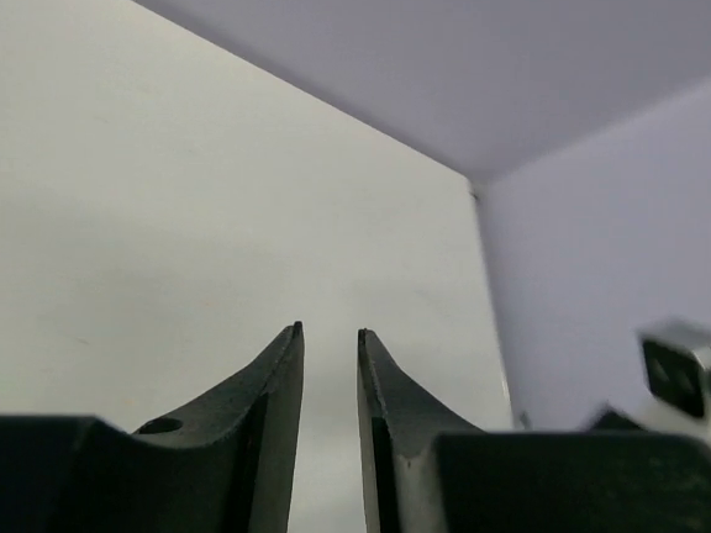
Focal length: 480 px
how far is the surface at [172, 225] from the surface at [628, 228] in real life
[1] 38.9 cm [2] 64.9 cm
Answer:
2
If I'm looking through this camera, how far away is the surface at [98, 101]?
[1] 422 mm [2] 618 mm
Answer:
1
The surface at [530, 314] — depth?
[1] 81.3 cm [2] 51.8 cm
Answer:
1
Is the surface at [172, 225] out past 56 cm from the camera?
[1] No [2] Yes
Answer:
1
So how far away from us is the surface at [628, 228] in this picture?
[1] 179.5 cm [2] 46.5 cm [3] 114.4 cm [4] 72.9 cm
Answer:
4
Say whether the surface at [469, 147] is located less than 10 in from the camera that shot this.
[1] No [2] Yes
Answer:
1
